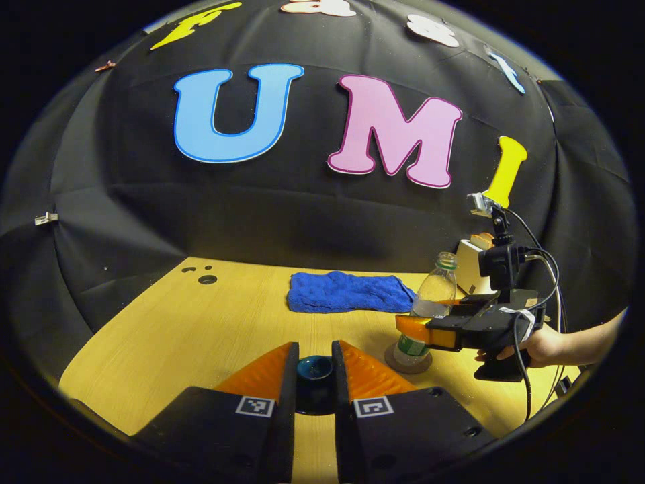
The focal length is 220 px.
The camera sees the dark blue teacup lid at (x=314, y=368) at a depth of 11.3 centimetres.
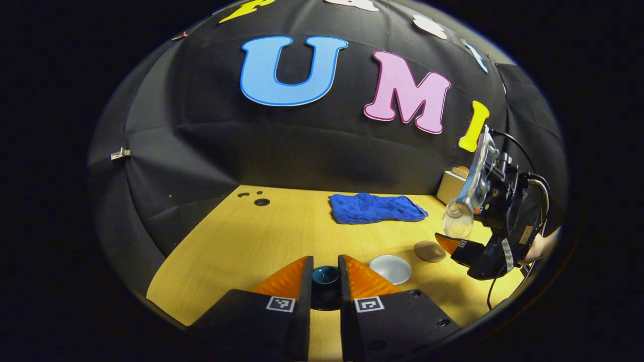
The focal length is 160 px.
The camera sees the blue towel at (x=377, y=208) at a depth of 52.4 centimetres.
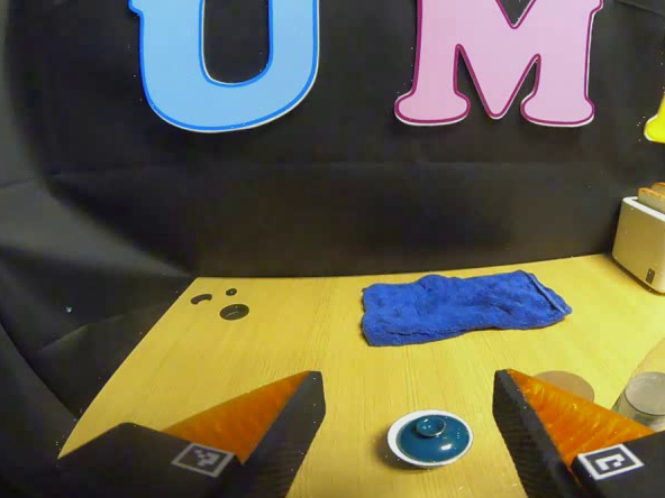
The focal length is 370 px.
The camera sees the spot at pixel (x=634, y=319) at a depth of 44.2 centimetres.
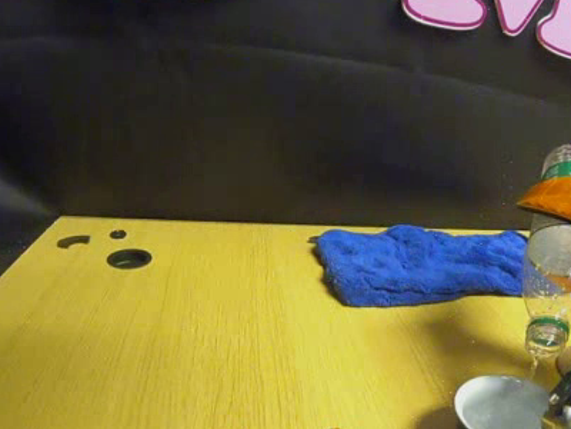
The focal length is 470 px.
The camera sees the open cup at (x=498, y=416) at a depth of 27.2 centimetres.
